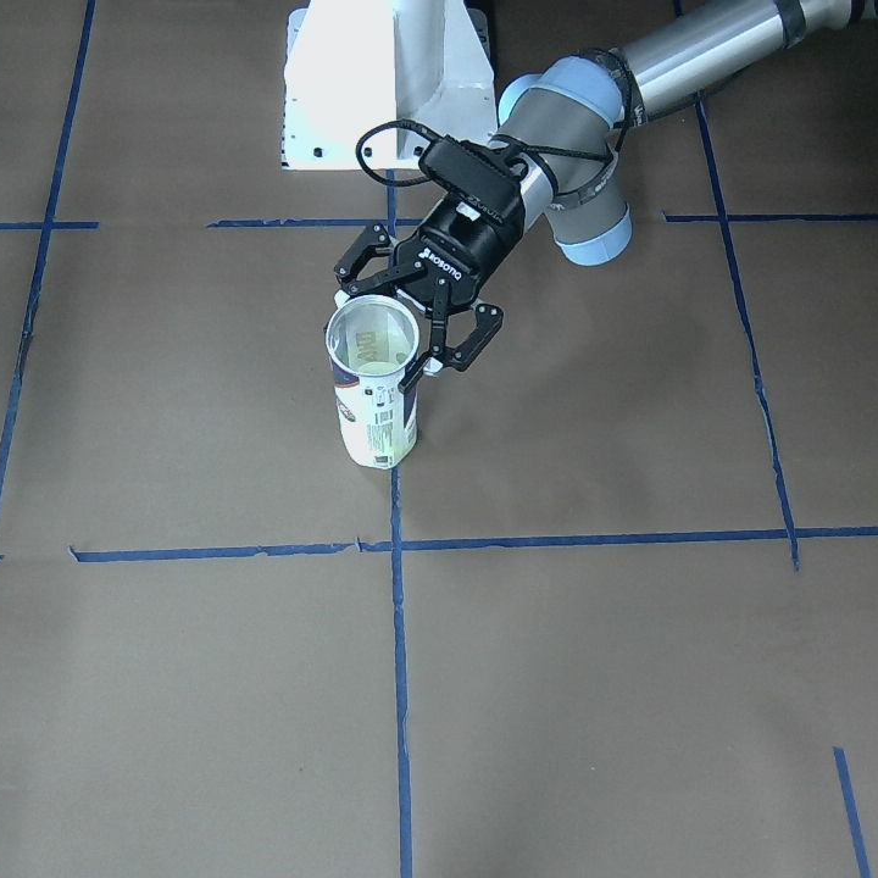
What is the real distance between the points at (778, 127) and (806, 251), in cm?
19.3
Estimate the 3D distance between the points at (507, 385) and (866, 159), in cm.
57.3
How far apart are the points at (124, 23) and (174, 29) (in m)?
0.066
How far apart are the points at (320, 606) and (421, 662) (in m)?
0.111
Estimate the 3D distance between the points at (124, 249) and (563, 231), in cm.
50.5
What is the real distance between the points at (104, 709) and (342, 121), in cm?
72.1
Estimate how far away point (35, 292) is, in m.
0.932
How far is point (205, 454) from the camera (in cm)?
86.8
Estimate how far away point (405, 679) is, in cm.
78.2
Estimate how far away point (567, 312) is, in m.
0.957
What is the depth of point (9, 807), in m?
0.724
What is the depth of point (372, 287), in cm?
71.2
